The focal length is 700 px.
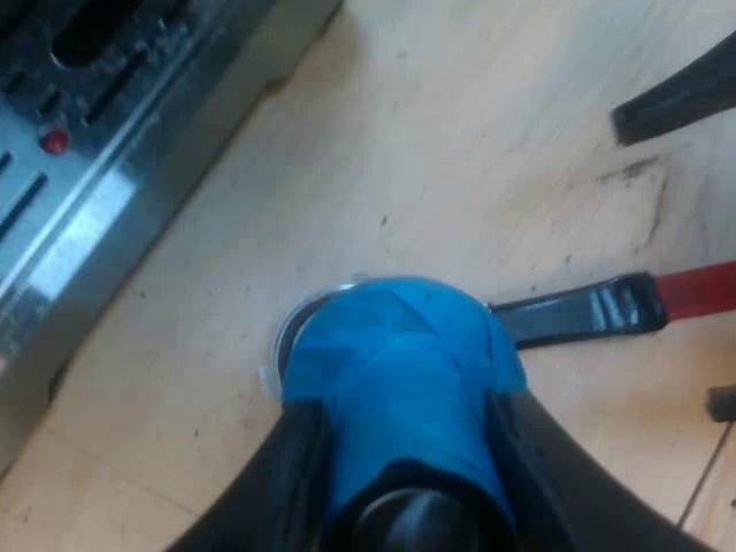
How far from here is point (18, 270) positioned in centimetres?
24.2

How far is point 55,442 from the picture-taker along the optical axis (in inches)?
11.15

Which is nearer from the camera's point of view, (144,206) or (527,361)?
(144,206)

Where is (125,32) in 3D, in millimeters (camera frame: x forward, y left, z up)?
(265, 95, 98)

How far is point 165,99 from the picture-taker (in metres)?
0.261

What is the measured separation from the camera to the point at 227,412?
291mm

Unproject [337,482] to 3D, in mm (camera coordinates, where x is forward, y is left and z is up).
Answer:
(97, 6, -26)

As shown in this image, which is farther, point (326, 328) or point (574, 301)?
point (574, 301)

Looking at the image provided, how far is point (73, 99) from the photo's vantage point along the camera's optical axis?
0.257 metres

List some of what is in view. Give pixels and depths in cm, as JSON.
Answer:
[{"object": "blue tamper", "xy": [397, 368], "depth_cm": 12.5}]

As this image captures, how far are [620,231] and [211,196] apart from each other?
0.187 meters

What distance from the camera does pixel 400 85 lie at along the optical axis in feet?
1.086

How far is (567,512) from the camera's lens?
0.260 feet

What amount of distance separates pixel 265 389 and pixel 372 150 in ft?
0.391

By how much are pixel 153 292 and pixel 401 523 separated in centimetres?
23.4

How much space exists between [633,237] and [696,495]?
0.379ft

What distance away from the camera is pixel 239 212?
1.019 feet

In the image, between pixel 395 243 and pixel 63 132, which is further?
pixel 395 243
